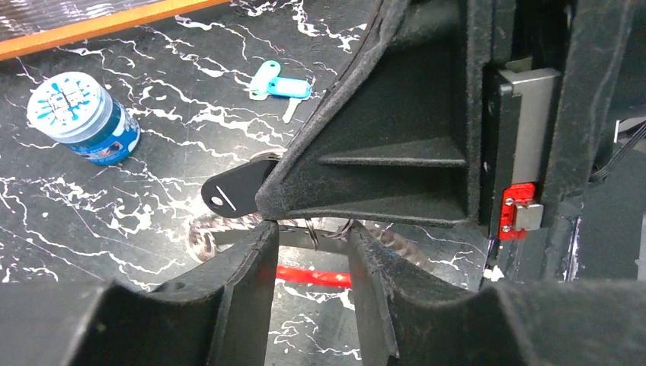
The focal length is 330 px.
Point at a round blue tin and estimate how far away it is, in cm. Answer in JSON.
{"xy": [75, 112], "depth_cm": 28.3}
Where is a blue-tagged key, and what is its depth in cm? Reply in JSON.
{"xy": [292, 88], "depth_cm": 36.1}
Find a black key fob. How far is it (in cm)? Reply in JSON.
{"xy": [229, 190], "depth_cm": 13.8}
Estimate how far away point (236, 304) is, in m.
0.073
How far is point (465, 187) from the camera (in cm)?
10.1
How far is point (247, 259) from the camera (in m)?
0.094
